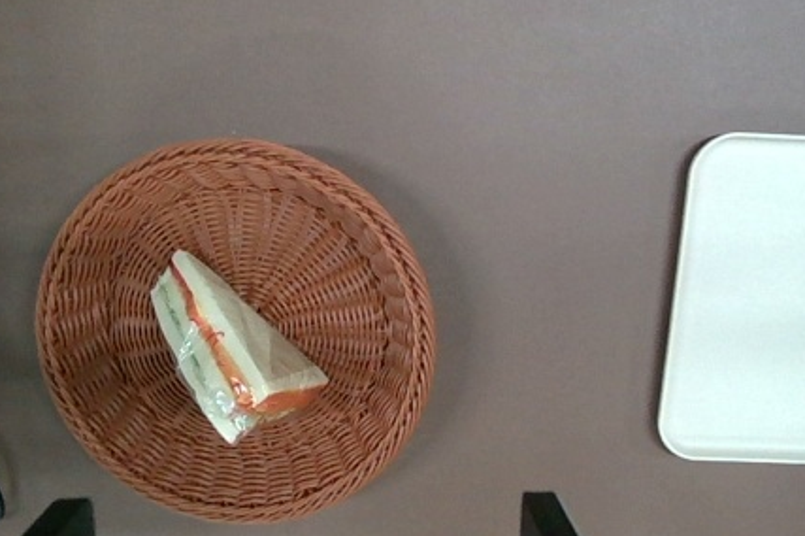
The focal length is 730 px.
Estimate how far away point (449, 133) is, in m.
0.555
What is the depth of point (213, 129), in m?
0.556
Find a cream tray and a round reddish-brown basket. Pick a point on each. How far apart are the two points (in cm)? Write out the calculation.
Cream tray: pixel (777, 367), depth: about 59.0 cm
Round reddish-brown basket: pixel (340, 255), depth: about 56.1 cm
Difference in the image plane: about 36.3 cm
Depth difference = 59.0 - 56.1 = 2.9 cm
Straight-line distance = sqrt(difference in the image plane^2 + depth difference^2) = sqrt(36.3^2 + 2.9^2) = 36.4 cm
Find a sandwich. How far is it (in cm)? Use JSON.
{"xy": [232, 350], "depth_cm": 48.6}
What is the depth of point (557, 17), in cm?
53.6
